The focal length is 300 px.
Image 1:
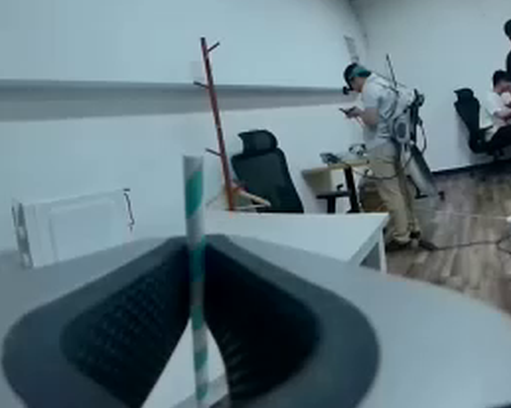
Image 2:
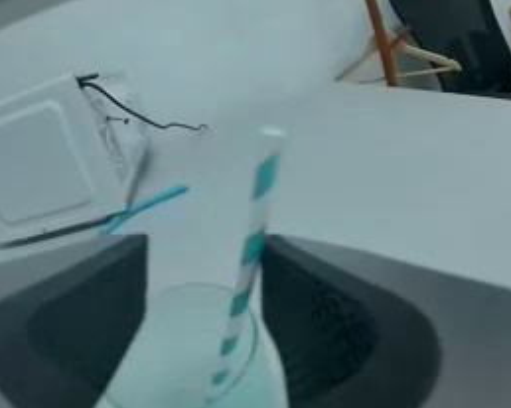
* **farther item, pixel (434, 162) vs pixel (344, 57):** pixel (344, 57)
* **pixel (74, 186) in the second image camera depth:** 0.43 meters
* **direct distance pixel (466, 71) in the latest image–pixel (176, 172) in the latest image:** 1.12 meters
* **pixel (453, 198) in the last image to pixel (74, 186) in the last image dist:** 0.51 meters
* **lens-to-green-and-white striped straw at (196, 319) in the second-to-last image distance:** 0.12 meters
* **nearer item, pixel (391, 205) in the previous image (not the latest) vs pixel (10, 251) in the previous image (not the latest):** pixel (10, 251) in the previous image (not the latest)
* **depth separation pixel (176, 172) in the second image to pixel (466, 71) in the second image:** 0.36 meters
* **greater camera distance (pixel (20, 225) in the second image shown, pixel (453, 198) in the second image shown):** pixel (20, 225) in the second image shown
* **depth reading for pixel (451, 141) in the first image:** 3.94 meters
